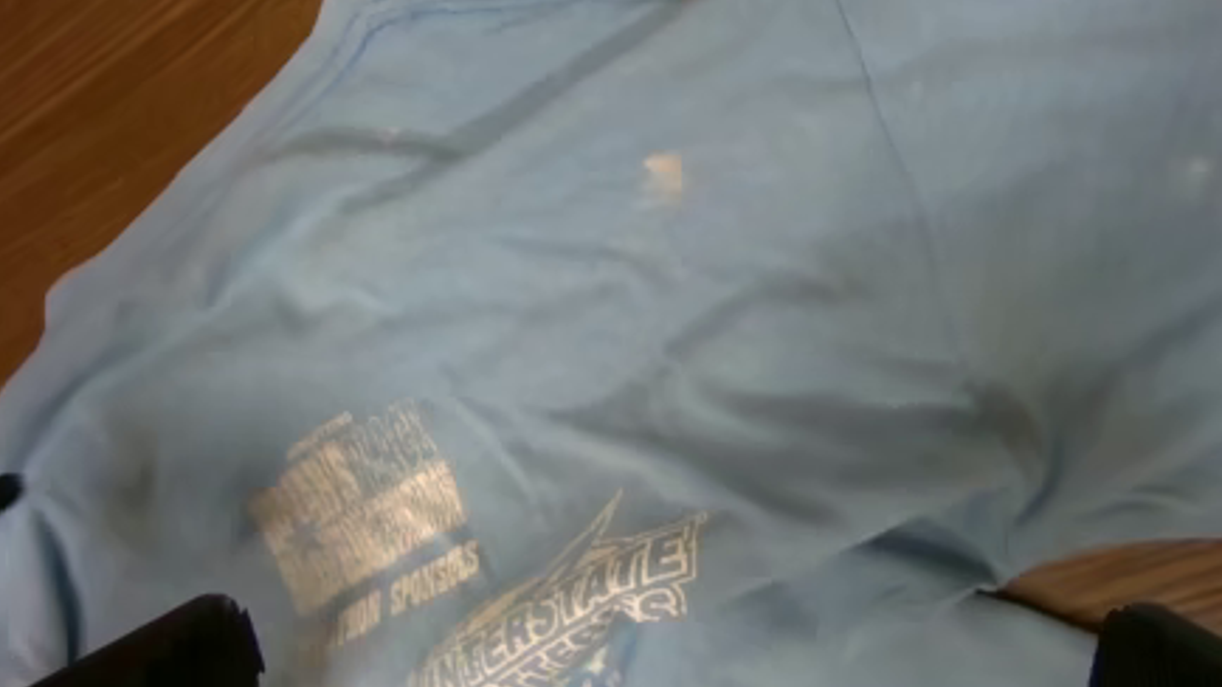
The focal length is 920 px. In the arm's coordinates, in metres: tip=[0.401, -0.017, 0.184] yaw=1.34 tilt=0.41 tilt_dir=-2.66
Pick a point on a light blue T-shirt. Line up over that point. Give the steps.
Light blue T-shirt: pixel (665, 322)
Spot straight below the gripper: (851, 357)
Gap right in the picture ≈ -0.060 m
Gap up in the picture ≈ 0.009 m
Picture right, in the arm's axes = (cos(yaw), sin(yaw)) = (cos(1.34), sin(1.34)) = (0.229, 0.973)
Picture up, in the arm's axes = (-sin(yaw), cos(yaw)) = (-0.973, 0.229)
Move = gap right × picture right + gap up × picture up = -0.060 × (0.229, 0.973) + 0.009 × (-0.973, 0.229) = (-0.022, -0.056) m
Goal = tip + move = (0.401, -0.017) + (-0.022, -0.056) = (0.379, -0.073) m
Length of the move = √((-0.022)² + (-0.056)²) = 0.060 m
Already lined up (within 0.02 m)? 0.060 ≥ 0.02, so no
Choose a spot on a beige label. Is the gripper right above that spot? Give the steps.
Beige label: pixel (364, 499)
Spot straight below the gripper: (851, 357)
Gap right in the picture ≈ -0.175 m
Gap up in the picture ≈ -0.063 m
Picture right, in the arm's axes = (cos(yaw), sin(yaw)) = (cos(1.34), sin(1.34)) = (0.229, 0.973)
Picture up, in the arm's axes = (-sin(yaw), cos(yaw)) = (-0.973, 0.229)
Move = gap right × picture right + gap up × picture up = -0.175 × (0.229, 0.973) + (-0.063) × (-0.973, 0.229) = (0.021, -0.185) m
Goal = tip + move = (0.401, -0.017) + (0.021, -0.185) = (0.422, -0.202) m
Length of the move = √(0.021² + (-0.185)²) = 0.186 m
Lined up (within 0.02 m)? 0.186 ≥ 0.02, so no
